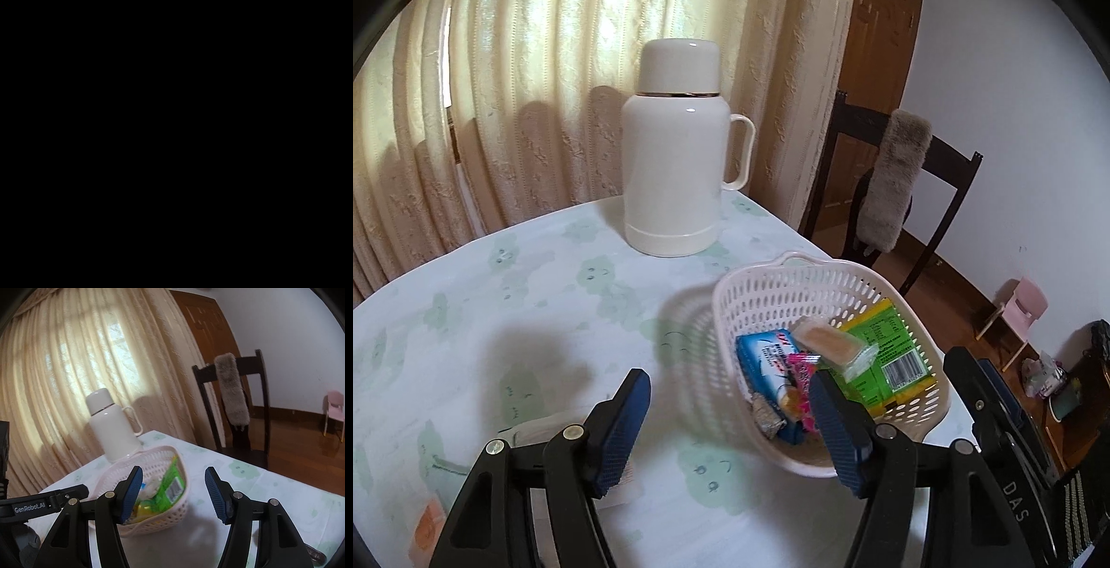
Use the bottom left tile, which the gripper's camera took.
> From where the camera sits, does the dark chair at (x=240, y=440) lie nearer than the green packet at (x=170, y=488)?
No.
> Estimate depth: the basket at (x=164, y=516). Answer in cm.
Approximately 10.9 centimeters.
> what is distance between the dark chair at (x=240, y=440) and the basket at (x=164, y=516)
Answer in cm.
About 71.3 centimeters.
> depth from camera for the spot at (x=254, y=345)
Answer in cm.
Approximately 131.8 centimeters.
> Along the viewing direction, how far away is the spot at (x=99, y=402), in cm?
I'd say 33.1 centimeters.
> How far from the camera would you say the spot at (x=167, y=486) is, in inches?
About 7.0 inches from the camera.
